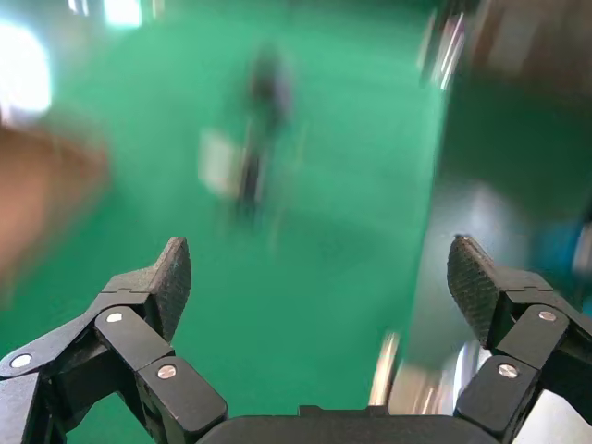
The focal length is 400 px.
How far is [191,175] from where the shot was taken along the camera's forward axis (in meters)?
0.37

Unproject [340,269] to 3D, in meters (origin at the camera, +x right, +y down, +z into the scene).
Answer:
(0.038, 0.041, 0.344)

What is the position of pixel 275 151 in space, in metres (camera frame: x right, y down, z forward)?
(-0.019, -0.065, 0.374)

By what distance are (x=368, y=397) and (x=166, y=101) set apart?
0.32 metres

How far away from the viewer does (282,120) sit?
1.255 feet

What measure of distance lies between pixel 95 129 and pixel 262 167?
0.16m

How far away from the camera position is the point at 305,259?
0.35m

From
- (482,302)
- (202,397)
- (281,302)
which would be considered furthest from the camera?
(281,302)

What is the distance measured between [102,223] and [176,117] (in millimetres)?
120

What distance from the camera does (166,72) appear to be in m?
0.40

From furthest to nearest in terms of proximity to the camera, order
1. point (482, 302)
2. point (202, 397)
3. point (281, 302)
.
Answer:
1. point (281, 302)
2. point (482, 302)
3. point (202, 397)

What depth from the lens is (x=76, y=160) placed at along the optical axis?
0.37 metres

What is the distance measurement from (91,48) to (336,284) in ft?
1.11

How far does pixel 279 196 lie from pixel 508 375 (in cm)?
29.0

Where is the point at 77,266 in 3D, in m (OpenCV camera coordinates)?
(-0.189, 0.039, 0.345)

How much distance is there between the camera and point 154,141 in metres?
0.38

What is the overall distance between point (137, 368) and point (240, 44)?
0.38 m

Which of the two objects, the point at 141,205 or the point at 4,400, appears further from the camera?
the point at 141,205

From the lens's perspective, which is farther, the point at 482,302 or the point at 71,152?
the point at 71,152

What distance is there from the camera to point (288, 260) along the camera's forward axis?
34.6cm

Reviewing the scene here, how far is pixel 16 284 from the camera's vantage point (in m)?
0.34

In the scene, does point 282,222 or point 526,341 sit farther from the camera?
point 282,222

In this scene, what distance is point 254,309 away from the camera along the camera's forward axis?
1.092ft
